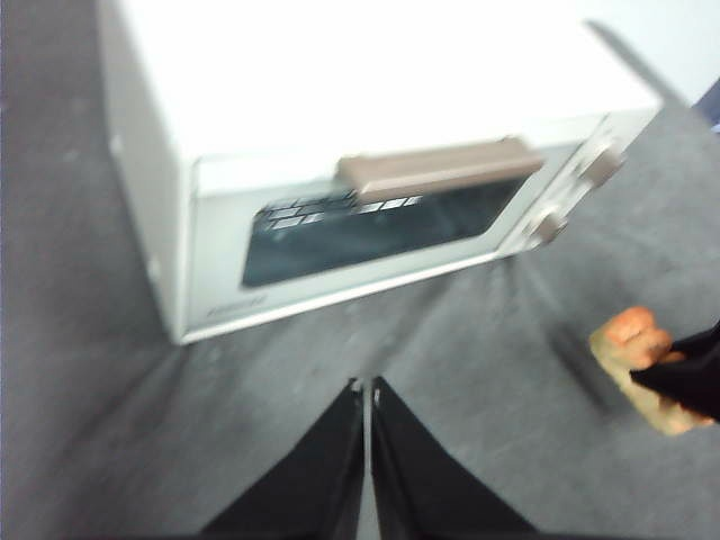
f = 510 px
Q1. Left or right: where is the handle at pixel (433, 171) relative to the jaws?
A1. right

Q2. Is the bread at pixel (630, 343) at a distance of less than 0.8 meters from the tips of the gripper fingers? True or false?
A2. true

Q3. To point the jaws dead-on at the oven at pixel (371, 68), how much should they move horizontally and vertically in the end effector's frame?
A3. right: 0.002 meters / up: 0.078 meters

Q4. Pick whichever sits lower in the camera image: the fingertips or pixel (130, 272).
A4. the fingertips

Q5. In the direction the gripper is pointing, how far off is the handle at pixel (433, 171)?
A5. 0.171 meters

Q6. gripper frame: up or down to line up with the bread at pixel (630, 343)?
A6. down

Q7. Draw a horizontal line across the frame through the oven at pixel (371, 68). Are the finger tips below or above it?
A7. below

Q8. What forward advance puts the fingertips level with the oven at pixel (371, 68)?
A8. 0.208 meters

